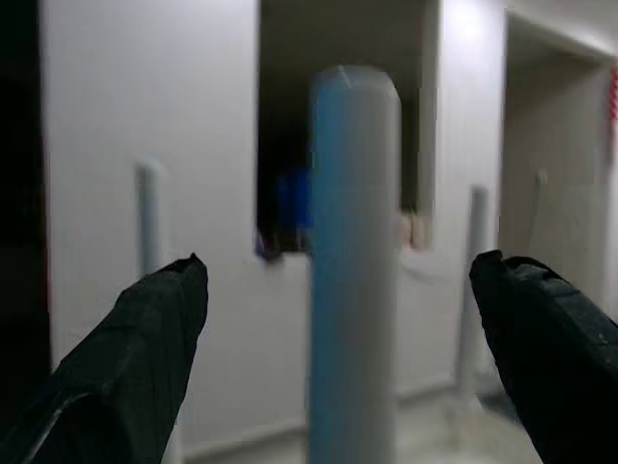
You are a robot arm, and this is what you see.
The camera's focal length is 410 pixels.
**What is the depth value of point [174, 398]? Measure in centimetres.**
8.4

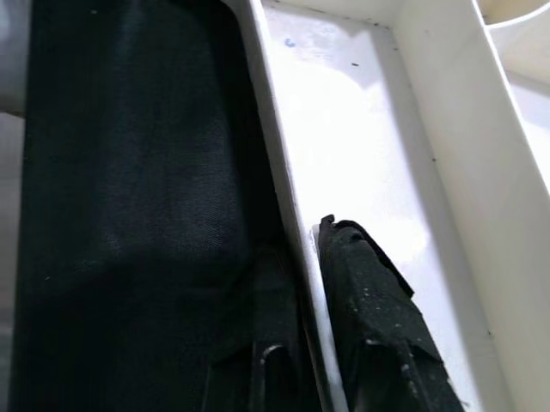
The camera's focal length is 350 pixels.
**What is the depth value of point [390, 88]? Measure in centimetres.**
15.9

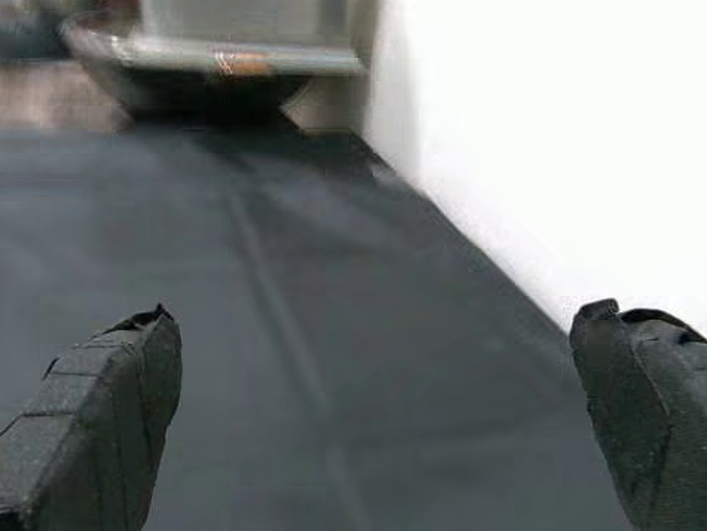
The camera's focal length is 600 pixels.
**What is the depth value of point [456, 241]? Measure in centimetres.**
56.8

